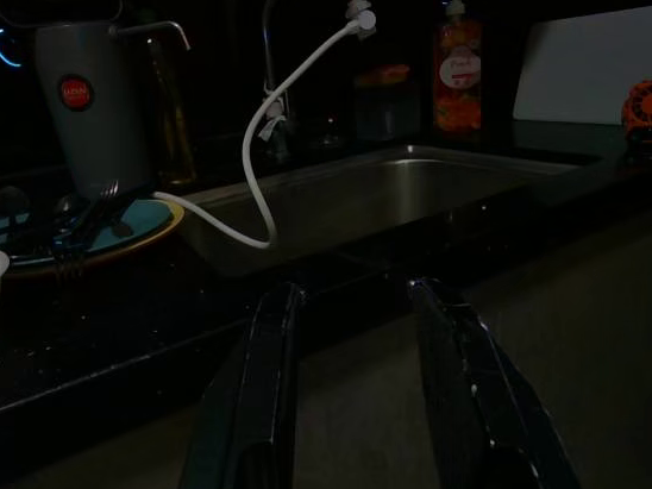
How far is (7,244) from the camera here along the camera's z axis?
442 mm

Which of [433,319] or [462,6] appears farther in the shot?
[462,6]

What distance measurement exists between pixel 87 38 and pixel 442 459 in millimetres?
673

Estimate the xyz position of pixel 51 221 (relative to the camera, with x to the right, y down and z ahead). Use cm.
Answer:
(-28.5, -2.4, 49.2)

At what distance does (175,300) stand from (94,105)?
387 mm

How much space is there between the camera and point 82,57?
59.9 centimetres

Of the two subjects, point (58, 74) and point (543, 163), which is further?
point (543, 163)

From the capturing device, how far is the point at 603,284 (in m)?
0.613

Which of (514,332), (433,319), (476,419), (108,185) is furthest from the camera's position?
(108,185)

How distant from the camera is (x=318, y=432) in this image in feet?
1.374

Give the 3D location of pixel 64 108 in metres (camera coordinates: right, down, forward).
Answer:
(-0.341, -0.177, 0.615)

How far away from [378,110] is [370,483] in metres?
0.675

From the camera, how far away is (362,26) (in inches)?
29.52

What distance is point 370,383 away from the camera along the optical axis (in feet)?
1.418

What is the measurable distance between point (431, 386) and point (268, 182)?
29.14 inches

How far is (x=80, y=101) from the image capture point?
2.007 ft

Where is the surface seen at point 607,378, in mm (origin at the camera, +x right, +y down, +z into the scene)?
(397, 190, 689)

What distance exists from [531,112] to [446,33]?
249 millimetres

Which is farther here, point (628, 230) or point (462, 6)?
point (462, 6)

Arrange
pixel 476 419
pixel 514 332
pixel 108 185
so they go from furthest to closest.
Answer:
1. pixel 108 185
2. pixel 514 332
3. pixel 476 419

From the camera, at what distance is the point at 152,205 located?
541 millimetres

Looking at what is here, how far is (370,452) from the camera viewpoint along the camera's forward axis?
0.457 meters

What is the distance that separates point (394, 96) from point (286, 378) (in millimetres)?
911
